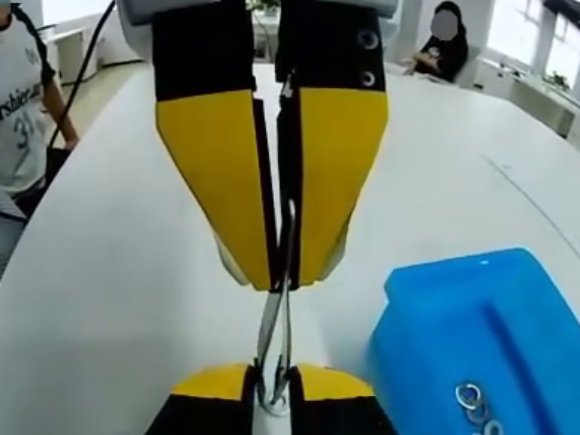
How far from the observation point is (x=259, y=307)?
18.6cm

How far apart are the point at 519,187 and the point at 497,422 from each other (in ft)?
1.127

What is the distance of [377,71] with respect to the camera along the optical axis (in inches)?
2.52

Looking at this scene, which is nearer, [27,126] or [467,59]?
[27,126]

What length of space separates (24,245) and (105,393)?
0.158m

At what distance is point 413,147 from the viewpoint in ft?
1.293

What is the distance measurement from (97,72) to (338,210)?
484.0 cm

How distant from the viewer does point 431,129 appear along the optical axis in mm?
465

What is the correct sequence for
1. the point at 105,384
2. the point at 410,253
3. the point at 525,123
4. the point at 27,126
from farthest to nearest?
the point at 525,123, the point at 27,126, the point at 410,253, the point at 105,384

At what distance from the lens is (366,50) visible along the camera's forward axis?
0.063 meters

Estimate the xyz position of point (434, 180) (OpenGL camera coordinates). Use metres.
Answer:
(0.164, 0.043, -0.333)

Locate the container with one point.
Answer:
[543,352]

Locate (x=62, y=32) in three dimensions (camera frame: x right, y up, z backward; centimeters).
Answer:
(-312.6, 262.1, -298.6)

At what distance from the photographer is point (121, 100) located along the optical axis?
46.0 centimetres

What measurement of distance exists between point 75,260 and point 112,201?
7.4 centimetres

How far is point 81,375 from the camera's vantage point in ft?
0.429

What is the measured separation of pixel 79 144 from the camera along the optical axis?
33.5 centimetres
